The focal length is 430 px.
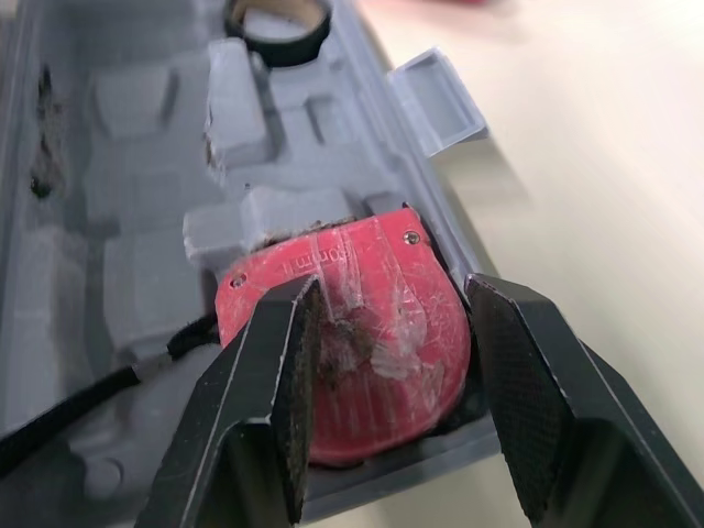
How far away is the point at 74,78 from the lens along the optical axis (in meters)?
0.153

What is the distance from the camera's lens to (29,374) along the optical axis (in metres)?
0.102

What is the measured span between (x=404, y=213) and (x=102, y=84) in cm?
12.5

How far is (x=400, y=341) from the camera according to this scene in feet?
0.324

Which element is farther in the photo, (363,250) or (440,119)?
(440,119)

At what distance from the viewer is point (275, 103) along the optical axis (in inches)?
6.23

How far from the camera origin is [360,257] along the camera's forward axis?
11.0cm

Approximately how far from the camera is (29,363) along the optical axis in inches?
4.07

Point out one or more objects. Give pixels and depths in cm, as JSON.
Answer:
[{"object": "tape measure", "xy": [374, 331], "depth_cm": 10.0}]

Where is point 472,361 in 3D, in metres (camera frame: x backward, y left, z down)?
(-0.103, -0.029, 0.023)

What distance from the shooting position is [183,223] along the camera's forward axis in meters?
0.133

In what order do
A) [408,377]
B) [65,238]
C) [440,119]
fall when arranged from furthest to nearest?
1. [440,119]
2. [65,238]
3. [408,377]

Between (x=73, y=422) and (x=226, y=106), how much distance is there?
0.350 ft

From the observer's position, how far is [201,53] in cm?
17.0

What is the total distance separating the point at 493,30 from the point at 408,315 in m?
0.164

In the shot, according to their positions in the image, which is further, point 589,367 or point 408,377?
point 408,377

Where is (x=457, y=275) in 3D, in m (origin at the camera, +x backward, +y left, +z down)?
(-0.117, -0.028, 0.003)

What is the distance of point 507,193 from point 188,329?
11.4 centimetres
